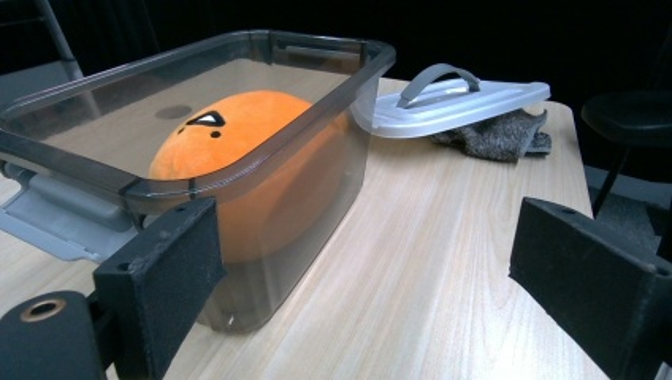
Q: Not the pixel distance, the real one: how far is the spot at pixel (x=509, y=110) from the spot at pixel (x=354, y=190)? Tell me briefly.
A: I get 20.8cm.
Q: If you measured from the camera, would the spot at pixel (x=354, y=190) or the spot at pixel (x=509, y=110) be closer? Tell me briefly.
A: Should be the spot at pixel (x=354, y=190).
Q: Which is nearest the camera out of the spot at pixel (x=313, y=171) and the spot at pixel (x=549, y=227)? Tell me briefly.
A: That's the spot at pixel (x=549, y=227).
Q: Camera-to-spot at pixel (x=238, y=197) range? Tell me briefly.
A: 13.7cm from the camera.
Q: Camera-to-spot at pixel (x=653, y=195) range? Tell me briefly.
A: The camera is 129.7cm from the spot at pixel (x=653, y=195).
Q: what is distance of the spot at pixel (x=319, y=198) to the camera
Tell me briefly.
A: It's about 23.5cm away.
